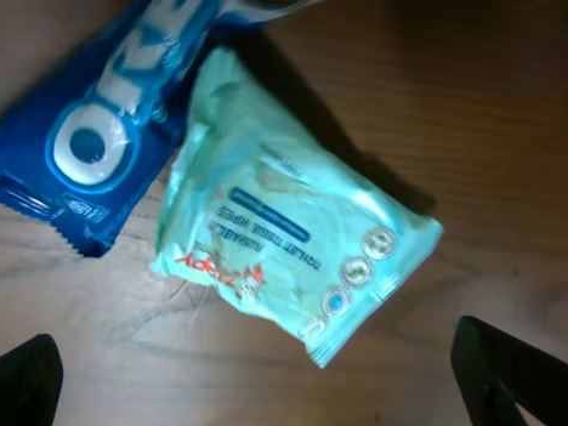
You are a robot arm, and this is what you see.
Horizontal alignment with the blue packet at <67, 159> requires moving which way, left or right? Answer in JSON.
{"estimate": "left"}
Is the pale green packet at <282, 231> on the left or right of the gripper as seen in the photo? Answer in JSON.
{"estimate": "right"}
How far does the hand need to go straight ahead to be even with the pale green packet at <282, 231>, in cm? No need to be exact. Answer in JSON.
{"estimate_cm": 6}
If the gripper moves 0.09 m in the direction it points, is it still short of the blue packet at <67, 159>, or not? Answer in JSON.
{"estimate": false}
